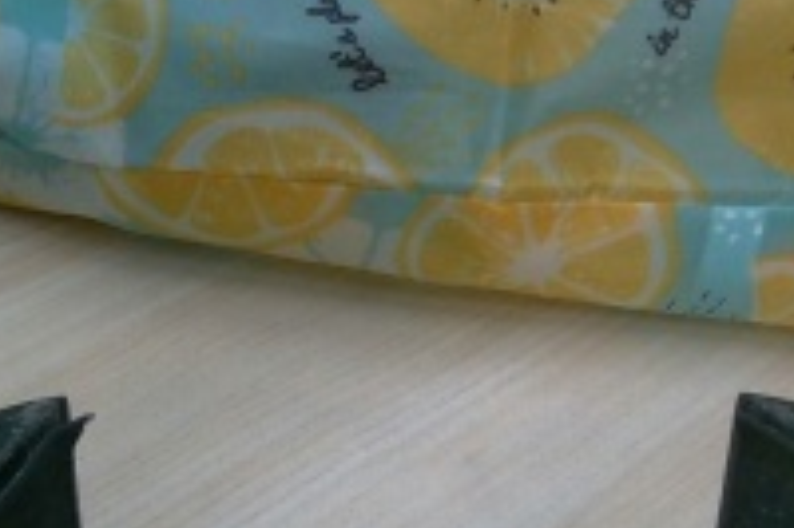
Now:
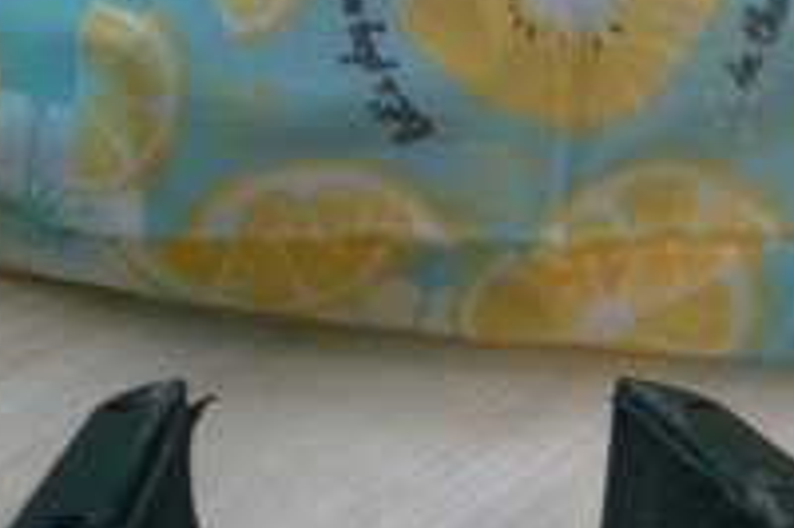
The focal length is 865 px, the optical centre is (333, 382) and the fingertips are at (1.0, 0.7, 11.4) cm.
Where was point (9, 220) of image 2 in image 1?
out of view
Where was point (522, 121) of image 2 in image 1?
[466, 75]
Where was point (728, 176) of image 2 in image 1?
[647, 138]
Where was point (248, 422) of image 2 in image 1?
[207, 348]
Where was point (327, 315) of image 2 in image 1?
[286, 251]
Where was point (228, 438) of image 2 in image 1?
[188, 361]
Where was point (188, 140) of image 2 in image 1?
[167, 78]
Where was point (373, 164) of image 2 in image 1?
[332, 108]
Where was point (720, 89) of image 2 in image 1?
[641, 58]
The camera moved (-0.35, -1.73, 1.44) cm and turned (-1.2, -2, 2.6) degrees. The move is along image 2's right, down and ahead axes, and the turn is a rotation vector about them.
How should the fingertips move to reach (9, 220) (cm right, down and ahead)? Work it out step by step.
Same point in image 1: out of view, so can't triangulate
Depth by eye ≈ 15.5 cm
Right of the camera = (x - centre x) · depth / focal length = (9 - 333) · 15.5 / 865 = -5.8 cm
Down from the camera = (y - centre y) · depth / focal length = (220 - 382) · 15.5 / 865 = -2.9 cm
Offset = (right, down, depth) - fingertips = (-5.8, -2.9, 15.5) - (1.0, 0.7, 11.4) = (-6.8, -3.6, 4.1) cm
Between the fingers? no
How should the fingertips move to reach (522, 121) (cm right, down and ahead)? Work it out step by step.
Same point in image 1: (466, 75)
Lens distortion: small
With the camera's turn undone = (466, 75) rotated by (1.2, 2, -2.6) degrees = (484, 46)
Disparity in y = 46 - 121 = -75 px
Pixels from centre = 46 - 382 = -336 px
Depth = (focal length · move down - pixels from centre · move ahead) / disparity = (865 · (-1.73) - (-336) · 1.44) / (-75) = (-1496.45 - (-483.84)) / (-75) = -1012.61 / (-75) = 13.5 cm
Right of the camera = (x - centre x) · depth / focal length = (522 - 333) · 13.5 / 865 = 2.9 cm
Down from the camera = (y - centre y) · depth / focal length = (121 - 382) · 13.5 / 865 = -4.1 cm
Offset = (right, down, depth) - fingertips = (2.9, -4.1, 13.5) - (1.0, 0.7, 11.4) = (1.9, -4.8, 2.1) cm
Between the fingers? no
